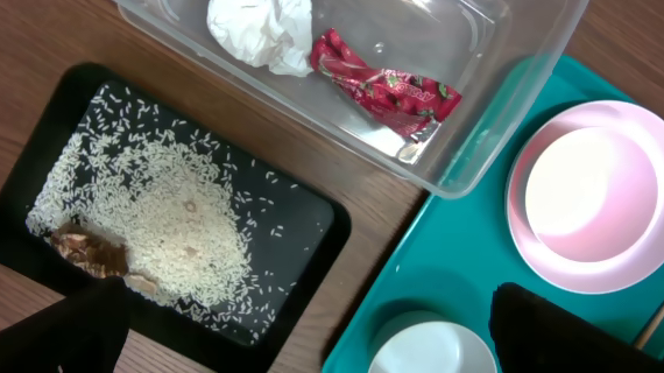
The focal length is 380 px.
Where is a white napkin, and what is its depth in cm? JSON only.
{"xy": [260, 0], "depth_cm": 30.6}
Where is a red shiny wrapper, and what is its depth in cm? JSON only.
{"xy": [405, 99], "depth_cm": 30.6}
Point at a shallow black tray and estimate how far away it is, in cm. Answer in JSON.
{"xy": [299, 257], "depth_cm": 36.5}
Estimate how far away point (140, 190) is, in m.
0.347
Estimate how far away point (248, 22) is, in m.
0.302
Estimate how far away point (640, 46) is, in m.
0.370
